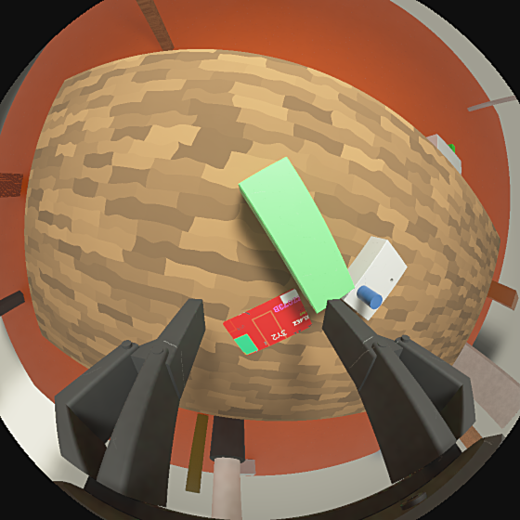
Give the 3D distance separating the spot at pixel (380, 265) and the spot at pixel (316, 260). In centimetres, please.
8

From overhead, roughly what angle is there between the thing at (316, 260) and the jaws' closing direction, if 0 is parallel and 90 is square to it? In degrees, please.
56

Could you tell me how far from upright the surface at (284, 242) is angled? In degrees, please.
90

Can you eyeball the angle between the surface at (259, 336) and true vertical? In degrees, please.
90

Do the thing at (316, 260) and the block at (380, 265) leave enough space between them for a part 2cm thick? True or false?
false

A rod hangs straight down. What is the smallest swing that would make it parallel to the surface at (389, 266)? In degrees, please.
90

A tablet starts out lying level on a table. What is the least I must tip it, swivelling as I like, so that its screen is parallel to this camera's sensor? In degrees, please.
14

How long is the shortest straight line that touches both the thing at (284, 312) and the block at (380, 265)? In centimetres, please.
4

